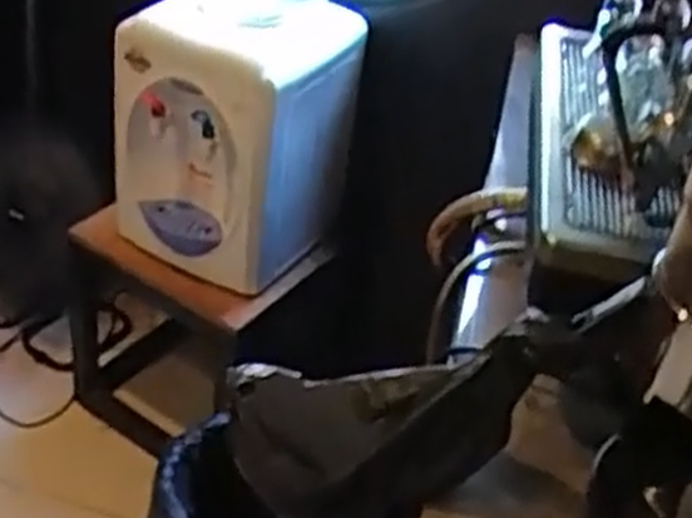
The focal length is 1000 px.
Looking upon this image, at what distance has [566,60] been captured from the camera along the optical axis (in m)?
1.043

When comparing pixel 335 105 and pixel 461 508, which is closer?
pixel 461 508

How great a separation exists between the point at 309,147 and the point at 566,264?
1004mm

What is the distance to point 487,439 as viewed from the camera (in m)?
0.761

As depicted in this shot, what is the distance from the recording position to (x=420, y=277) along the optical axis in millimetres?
1858

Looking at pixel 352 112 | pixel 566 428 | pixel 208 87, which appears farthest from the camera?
pixel 352 112

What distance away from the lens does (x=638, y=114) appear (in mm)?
926

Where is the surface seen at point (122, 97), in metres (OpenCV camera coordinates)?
(-0.372, -0.269, 1.627)

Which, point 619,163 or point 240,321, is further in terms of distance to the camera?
point 240,321

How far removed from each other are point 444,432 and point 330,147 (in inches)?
43.66

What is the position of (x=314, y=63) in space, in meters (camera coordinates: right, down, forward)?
(-0.052, -0.318, 1.610)

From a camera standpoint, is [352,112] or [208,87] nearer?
[208,87]

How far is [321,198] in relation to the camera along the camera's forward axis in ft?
6.164

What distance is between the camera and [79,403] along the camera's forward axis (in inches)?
80.31

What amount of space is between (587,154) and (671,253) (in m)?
0.233

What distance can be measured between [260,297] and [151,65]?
0.438 m

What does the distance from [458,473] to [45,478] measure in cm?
128.8

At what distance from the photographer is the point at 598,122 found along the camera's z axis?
2.883ft

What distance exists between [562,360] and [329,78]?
99.5cm

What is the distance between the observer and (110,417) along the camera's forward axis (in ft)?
6.662

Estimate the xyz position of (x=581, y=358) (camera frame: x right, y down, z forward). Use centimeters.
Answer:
(16.4, 6.9, 72.4)

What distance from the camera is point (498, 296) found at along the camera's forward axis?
108.1 cm

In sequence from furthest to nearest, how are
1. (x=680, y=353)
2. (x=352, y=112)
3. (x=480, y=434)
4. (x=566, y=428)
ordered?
(x=352, y=112) → (x=566, y=428) → (x=480, y=434) → (x=680, y=353)
